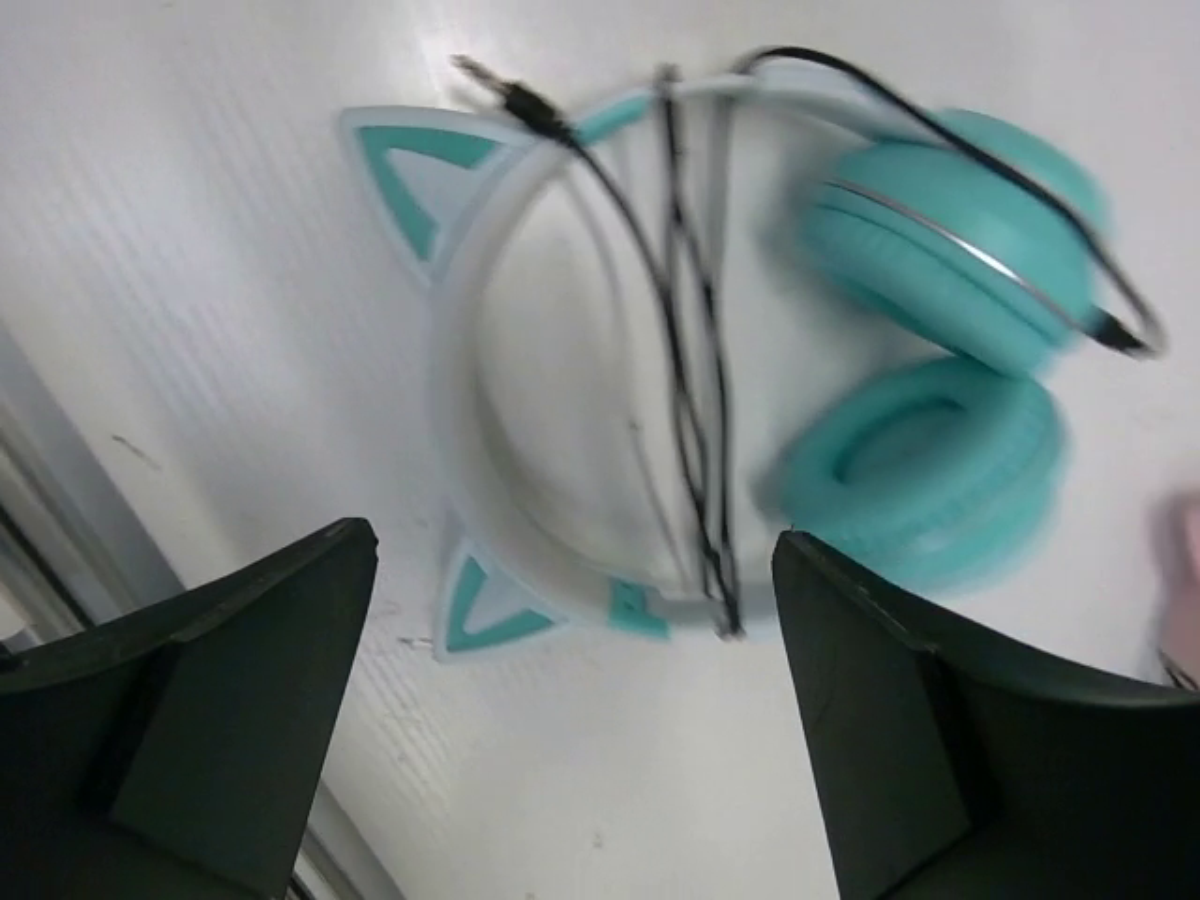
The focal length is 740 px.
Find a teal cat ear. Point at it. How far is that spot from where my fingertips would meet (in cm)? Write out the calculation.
Where the fingertips would meet: at (569, 539), depth: about 14.9 cm
Teal cat ear: at (432, 164), depth: about 21.4 cm
Ahead = object depth - fingertip depth = 21.4 - 14.9 = 6.5 cm
Right of the fingertips: about -4.3 cm
Down from the fingertips: about -10.2 cm
Total distance = sqrt(ahead^2 + right^2 + down^2) = sqrt(6.5^2 + (-4.3)^2 + (-10.2)^2) = 12.8 cm
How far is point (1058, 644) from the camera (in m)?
0.345
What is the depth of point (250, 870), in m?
0.100
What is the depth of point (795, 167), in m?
0.241
